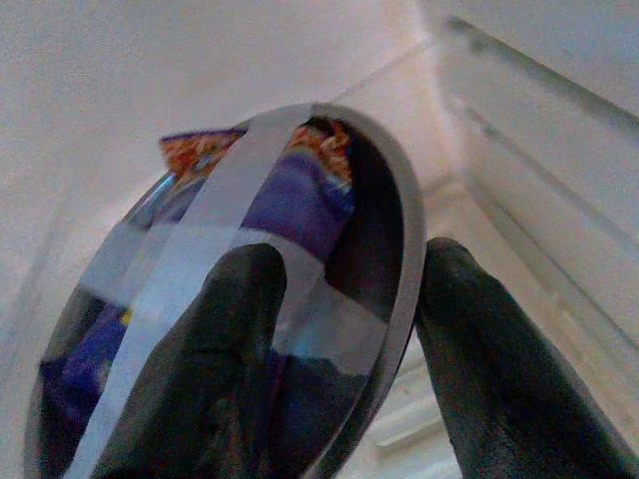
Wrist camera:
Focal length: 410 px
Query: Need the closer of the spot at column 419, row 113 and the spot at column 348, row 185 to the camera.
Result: the spot at column 348, row 185
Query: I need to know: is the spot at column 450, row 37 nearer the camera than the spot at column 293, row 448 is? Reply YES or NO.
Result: NO
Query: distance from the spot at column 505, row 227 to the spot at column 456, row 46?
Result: roughly 12.7 centimeters
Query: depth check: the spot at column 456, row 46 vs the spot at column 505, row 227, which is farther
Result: the spot at column 505, row 227
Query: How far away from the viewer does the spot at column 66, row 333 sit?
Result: roughly 16.4 centimeters
